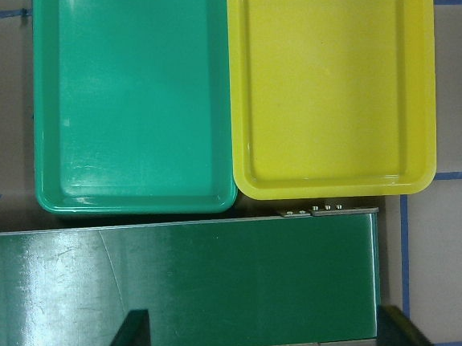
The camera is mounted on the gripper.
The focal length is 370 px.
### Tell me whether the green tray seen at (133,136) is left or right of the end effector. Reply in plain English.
Compared with the jaws, the green tray seen at (133,136) is off to the left.

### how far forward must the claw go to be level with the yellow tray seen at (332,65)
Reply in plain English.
The along-axis distance from the fingertips to the yellow tray seen at (332,65) works out to 0.361 meters.

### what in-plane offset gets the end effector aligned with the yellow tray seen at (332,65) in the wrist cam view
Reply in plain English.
The end effector points straight at the yellow tray seen at (332,65) after shifting 0.121 meters right and 0.183 meters up.

